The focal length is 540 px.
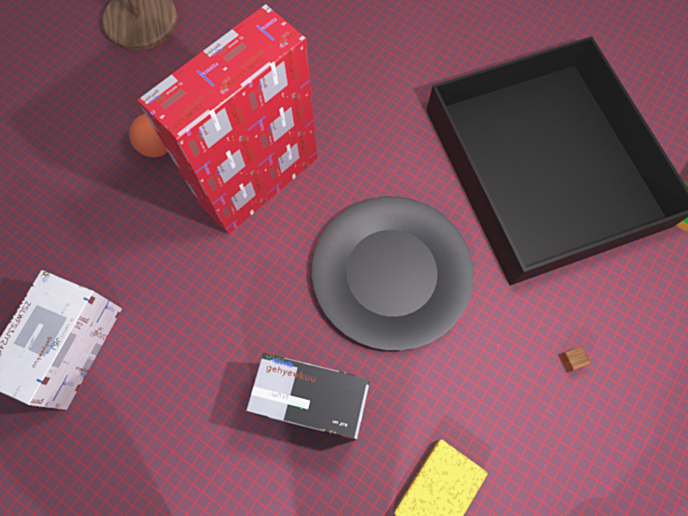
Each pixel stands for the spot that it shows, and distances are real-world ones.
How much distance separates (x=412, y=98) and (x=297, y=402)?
17.96 inches

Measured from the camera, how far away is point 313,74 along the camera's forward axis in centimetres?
78.5

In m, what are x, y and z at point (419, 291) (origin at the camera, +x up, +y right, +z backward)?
(-0.041, 0.094, -0.674)

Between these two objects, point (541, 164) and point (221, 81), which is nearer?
point (221, 81)

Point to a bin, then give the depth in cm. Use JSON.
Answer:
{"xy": [555, 159], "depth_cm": 73.6}

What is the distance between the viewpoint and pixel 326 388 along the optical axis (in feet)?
1.840

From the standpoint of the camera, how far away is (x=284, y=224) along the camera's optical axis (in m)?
0.708

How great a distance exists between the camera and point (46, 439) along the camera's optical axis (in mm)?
622

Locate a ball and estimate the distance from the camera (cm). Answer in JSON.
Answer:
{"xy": [145, 138], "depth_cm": 69.3}

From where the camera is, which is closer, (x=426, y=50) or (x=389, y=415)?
(x=389, y=415)

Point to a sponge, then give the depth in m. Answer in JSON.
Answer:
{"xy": [441, 484], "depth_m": 0.580}

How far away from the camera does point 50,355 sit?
57.1 centimetres

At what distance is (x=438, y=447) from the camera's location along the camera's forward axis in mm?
592

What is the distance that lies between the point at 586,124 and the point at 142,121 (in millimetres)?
599

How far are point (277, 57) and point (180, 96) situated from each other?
98mm

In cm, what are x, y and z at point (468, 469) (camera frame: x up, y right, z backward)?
(-22.8, 13.4, -58.5)

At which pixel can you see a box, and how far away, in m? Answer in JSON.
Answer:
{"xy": [309, 396], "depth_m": 0.558}

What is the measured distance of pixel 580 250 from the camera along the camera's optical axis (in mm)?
634

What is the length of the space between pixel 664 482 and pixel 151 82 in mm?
829

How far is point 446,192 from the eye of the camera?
0.723m
